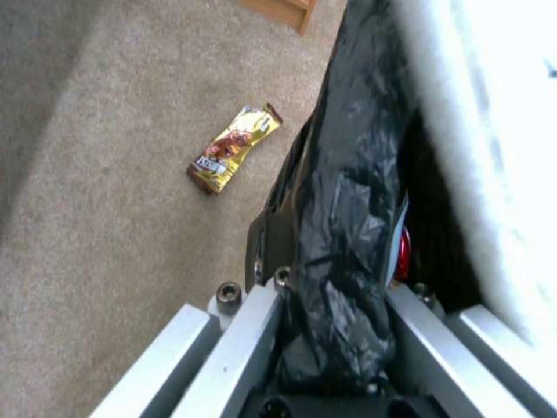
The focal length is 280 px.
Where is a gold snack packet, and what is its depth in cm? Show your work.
Pixel: (213, 169)
Endpoints: (199, 185), (271, 106)
Apparent span = √((271 − 199)² + (185 − 106)²) = 107 px
True span ≈ 19.5 cm
Depth = focal length × true span ÷ apparent span = 280 × 19.5 ÷ 107 = 51.0 cm
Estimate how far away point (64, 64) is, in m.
0.505
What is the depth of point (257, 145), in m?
0.594
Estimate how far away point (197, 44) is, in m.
0.615
